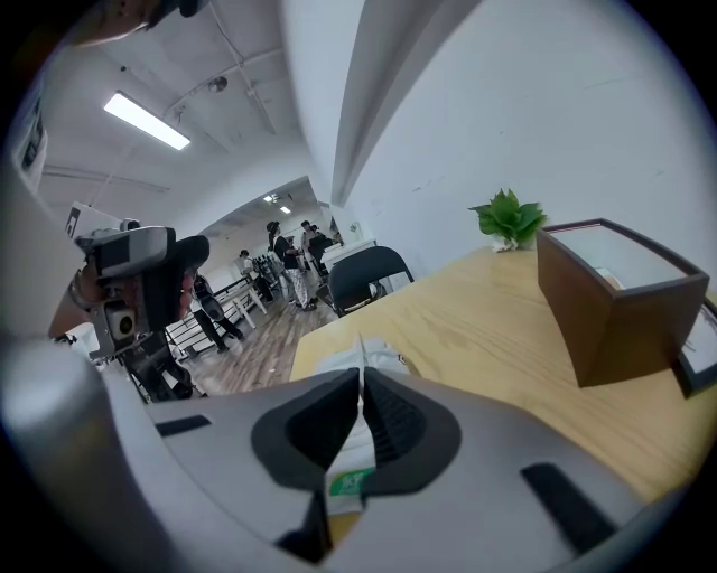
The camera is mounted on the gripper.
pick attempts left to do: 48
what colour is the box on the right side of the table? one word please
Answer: brown
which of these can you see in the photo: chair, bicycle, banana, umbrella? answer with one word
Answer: chair
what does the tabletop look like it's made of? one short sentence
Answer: it looks like it's made of light wood.
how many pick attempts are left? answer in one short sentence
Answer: there are 48 pick attempts left.
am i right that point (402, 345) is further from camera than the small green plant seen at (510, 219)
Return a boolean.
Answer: False
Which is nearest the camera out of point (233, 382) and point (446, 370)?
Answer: Point (446, 370) is closer.
